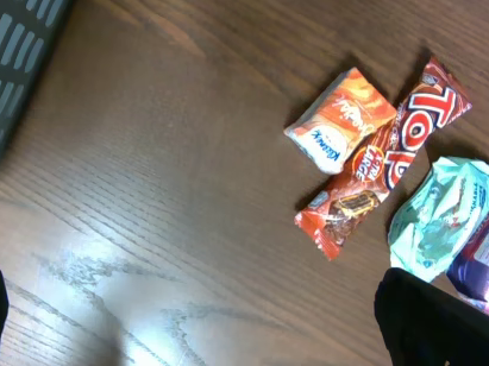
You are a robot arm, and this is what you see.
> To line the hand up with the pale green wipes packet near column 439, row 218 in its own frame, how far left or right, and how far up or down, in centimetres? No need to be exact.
20 centimetres to the right, then 11 centimetres down.
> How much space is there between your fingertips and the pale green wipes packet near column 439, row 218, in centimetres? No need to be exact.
Roughly 29 centimetres.
